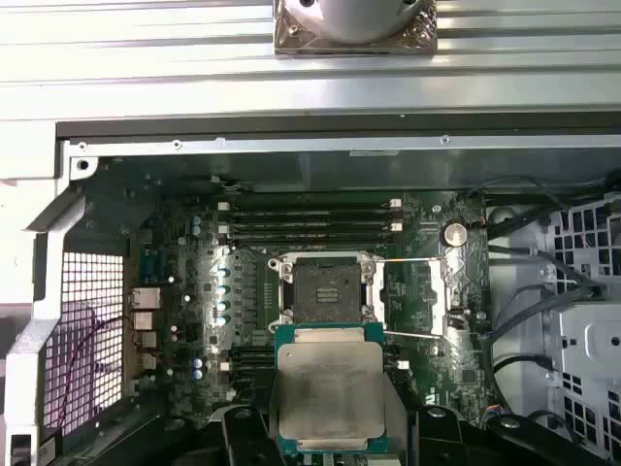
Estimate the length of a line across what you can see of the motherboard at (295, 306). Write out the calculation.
Actual span ≈ 28.3 cm
Edges: (159, 308), (486, 305)
Apparent span = √((486 - 159)² + (308 - 305)²) = 327 px
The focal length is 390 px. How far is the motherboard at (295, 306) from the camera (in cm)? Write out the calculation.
Distance = focal length · actual span / apparent span = 390 · 28.3 / 327 = 33.8 cm
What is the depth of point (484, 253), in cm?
33.9
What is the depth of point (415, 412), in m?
0.118
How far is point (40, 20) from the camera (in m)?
0.204
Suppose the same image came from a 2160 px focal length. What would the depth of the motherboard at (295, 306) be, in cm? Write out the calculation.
Distance = focal length · actual span / apparent span = 2160 · 28.3 / 327 = 186.9 cm
